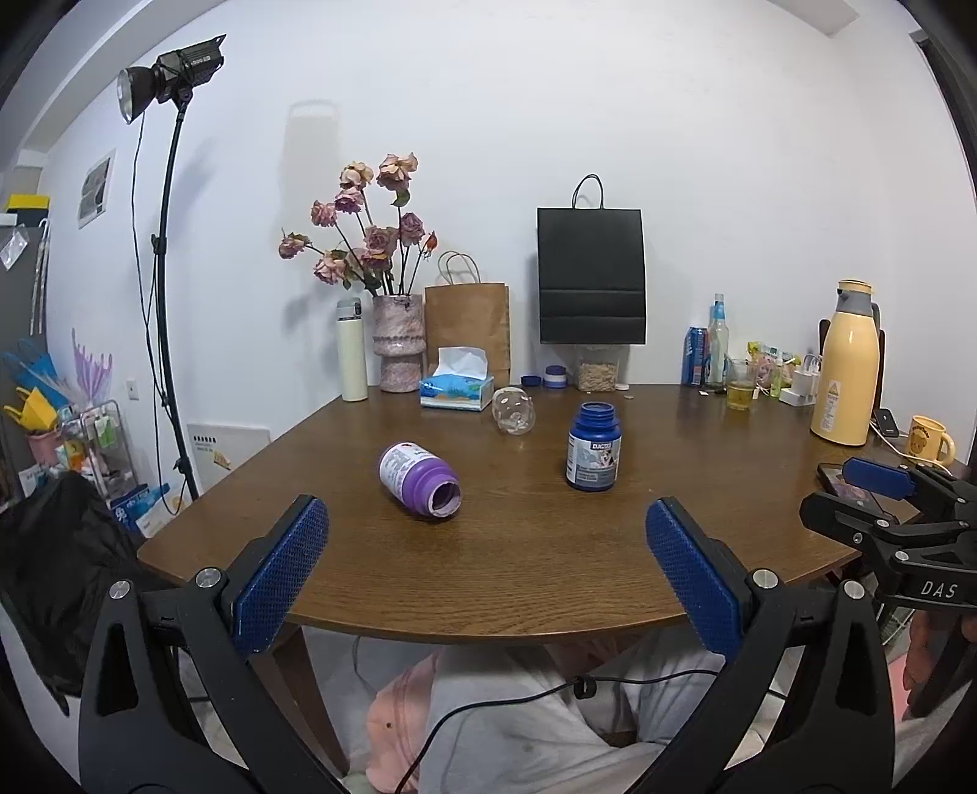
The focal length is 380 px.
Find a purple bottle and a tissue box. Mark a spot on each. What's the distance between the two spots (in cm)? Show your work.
Purple bottle: pixel (415, 475), depth ≈ 35.7 cm
Tissue box: pixel (459, 393), depth ≈ 73.8 cm
Gap in the image plane ≈ 7.8 cm
Depth gap = 73.8 − 35.7 = 38.1 cm
Straight-line distance = √(gap in the image plane² + depth gap²) = √(7.8² + 38.1²) = 38.9 cm
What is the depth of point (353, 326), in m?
0.788
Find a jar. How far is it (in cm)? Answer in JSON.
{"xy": [595, 360], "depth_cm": 88.3}
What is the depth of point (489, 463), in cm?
50.7
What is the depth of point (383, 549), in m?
0.319
